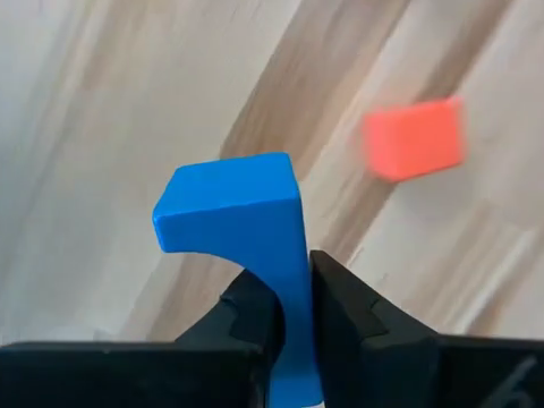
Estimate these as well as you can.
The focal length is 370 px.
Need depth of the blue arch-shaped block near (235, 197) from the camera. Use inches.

3.0 inches.

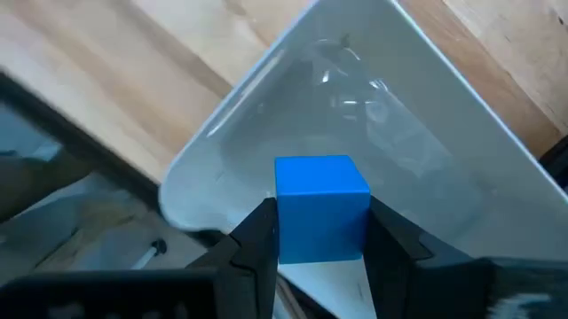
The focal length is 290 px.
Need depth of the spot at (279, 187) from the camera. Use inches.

3.8 inches.

